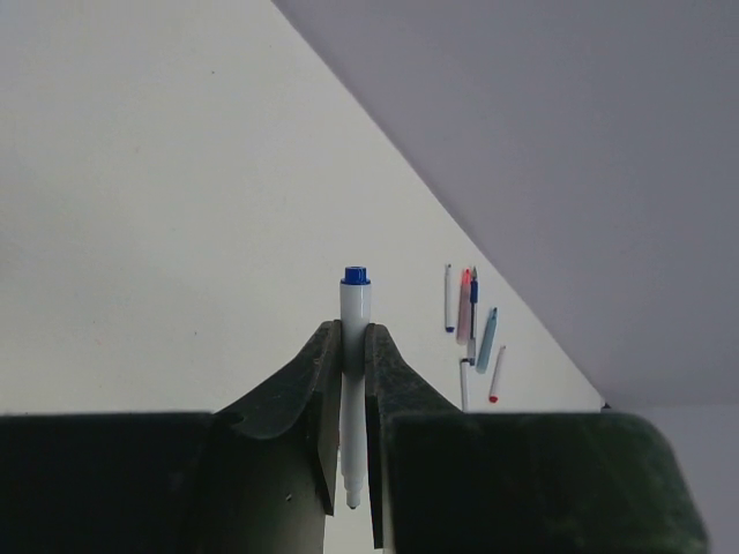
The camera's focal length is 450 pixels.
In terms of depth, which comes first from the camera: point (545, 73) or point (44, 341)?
point (44, 341)

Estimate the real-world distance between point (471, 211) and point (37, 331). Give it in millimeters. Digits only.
485

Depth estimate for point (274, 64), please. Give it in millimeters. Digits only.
432

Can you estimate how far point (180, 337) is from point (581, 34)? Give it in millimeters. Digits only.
415

